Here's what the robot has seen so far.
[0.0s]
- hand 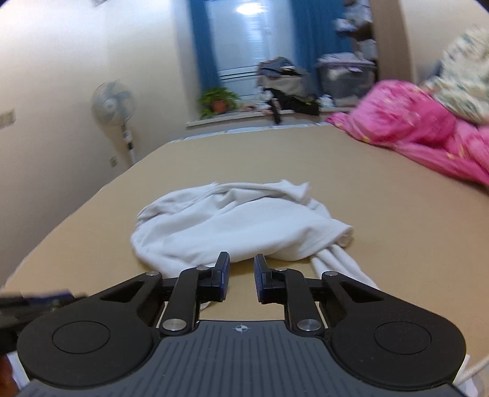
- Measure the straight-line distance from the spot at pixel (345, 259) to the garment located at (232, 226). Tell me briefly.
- I get 0.217 meters.
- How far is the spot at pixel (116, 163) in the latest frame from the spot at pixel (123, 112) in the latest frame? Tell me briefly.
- Estimated: 0.573 meters.
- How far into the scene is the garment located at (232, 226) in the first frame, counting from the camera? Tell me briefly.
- Approximately 0.444 meters.
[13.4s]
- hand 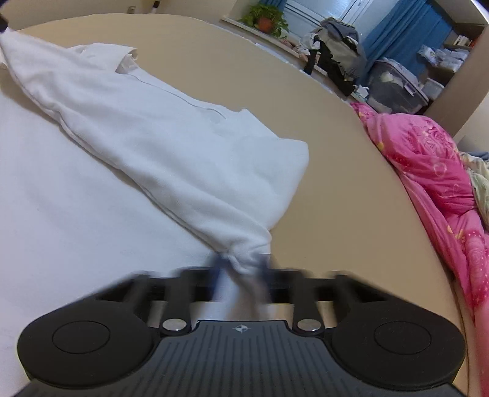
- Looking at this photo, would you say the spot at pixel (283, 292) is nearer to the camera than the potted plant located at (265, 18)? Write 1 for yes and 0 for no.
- 1
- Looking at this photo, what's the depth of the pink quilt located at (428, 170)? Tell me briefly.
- It's about 0.658 meters away.
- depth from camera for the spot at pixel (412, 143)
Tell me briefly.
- It's about 0.755 meters away.
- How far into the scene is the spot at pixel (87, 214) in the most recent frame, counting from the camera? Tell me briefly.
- Close to 0.149 meters.
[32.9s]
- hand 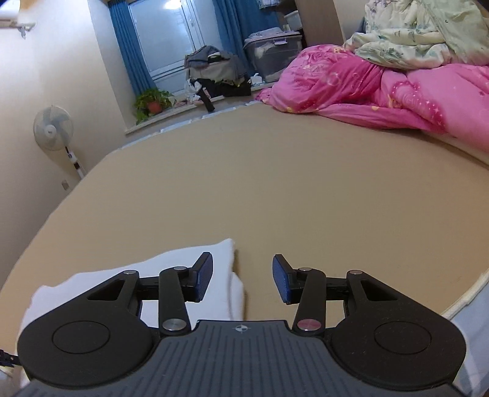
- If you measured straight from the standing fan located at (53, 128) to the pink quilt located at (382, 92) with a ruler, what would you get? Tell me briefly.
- Estimated: 2.424 meters.
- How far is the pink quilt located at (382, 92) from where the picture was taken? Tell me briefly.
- Approximately 0.708 meters.
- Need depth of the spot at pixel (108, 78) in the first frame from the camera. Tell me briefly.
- Roughly 1.846 meters.
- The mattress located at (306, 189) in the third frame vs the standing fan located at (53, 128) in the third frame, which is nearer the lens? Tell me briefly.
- The mattress.
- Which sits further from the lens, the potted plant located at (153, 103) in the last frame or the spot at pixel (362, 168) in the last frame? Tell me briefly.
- I'd go with the potted plant located at (153, 103) in the last frame.
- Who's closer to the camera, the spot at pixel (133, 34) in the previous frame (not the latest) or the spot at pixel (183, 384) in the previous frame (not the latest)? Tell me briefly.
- the spot at pixel (183, 384) in the previous frame (not the latest)
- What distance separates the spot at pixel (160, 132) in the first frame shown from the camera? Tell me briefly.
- Depth: 2.180 meters.
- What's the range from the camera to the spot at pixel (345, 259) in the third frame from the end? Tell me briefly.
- About 0.354 meters.
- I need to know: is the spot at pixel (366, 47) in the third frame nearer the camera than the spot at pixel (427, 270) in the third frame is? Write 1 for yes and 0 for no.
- 0
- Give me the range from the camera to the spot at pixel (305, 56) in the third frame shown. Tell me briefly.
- I'd estimate 1.041 meters.
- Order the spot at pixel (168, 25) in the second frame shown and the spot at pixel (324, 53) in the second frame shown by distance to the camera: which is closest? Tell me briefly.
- The spot at pixel (168, 25) in the second frame shown.
